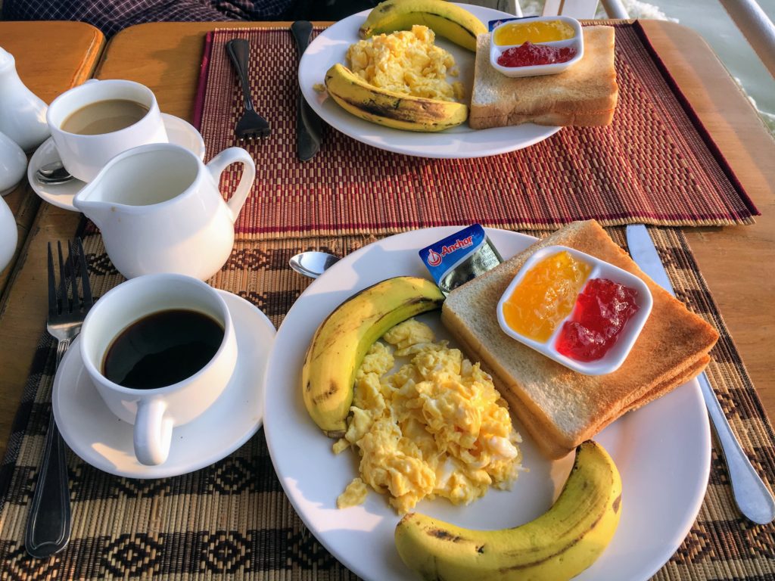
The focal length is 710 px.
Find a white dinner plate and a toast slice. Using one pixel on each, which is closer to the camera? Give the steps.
White dinner plate: at (398, 138), depth ≈ 57.3 cm
Toast slice: at (558, 385), depth ≈ 41.5 cm
Depths: 41.5 < 57.3
Answer: toast slice
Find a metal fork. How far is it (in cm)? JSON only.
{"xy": [54, 458], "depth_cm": 40.2}
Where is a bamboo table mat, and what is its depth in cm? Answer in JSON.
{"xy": [471, 188], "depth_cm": 57.3}
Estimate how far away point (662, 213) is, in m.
0.55
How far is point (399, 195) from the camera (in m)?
0.56
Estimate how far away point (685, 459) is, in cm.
39.0
